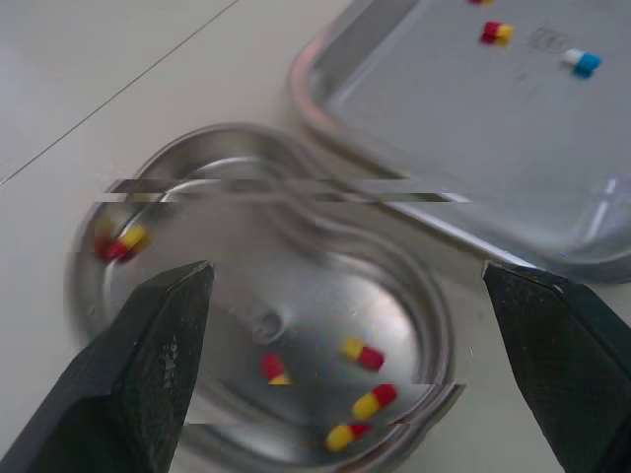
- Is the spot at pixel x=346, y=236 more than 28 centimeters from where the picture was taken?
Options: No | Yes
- No
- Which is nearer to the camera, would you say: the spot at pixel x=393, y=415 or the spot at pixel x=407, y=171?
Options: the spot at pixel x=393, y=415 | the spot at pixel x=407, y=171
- the spot at pixel x=393, y=415
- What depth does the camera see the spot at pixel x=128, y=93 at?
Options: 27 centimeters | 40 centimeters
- 27 centimeters
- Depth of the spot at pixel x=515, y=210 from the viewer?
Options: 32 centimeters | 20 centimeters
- 20 centimeters
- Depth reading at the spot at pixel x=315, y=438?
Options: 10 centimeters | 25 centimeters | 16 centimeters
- 16 centimeters
